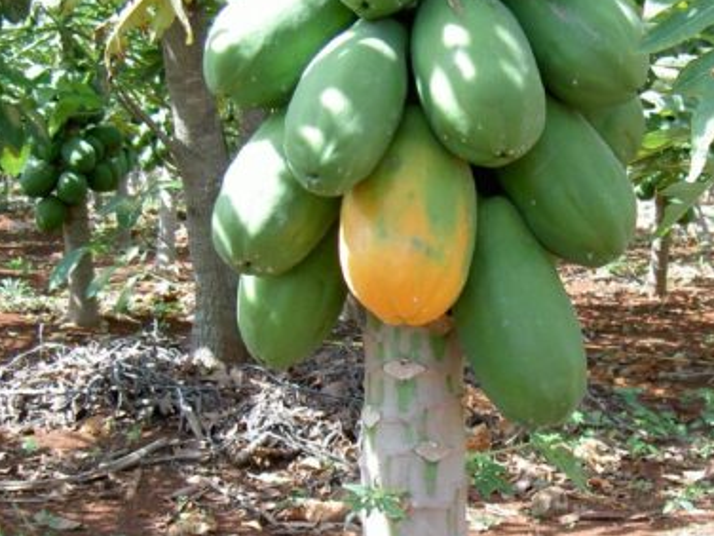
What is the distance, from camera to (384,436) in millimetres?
1538

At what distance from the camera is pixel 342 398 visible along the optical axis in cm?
594

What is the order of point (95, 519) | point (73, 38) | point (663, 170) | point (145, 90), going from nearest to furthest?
point (663, 170)
point (95, 519)
point (73, 38)
point (145, 90)

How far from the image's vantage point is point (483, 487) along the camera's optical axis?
8.27 feet

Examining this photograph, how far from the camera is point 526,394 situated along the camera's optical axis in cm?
146

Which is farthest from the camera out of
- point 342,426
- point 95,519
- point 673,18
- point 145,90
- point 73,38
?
point 145,90

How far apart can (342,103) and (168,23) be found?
34.8 inches

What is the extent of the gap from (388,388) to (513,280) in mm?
226

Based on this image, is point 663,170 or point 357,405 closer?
point 663,170

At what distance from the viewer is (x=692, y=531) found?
15.6ft

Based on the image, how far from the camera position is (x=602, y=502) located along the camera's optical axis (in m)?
5.30

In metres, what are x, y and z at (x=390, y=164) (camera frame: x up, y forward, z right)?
(0.13, 1.45, 0.04)

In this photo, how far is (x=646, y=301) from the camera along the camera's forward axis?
13.3 m

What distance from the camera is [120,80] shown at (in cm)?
706

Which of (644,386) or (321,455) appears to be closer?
(321,455)

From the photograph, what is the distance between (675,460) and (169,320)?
16.2ft

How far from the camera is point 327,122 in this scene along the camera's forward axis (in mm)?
1366

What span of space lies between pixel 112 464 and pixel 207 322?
118 cm

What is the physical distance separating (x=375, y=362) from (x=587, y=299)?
1213cm

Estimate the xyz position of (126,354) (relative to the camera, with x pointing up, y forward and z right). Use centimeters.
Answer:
(-46, 631, -122)

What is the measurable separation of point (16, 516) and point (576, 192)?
3.87 metres

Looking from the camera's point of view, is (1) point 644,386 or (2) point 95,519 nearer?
(2) point 95,519

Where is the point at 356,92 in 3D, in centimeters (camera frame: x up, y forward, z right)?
(21, 139, 0)
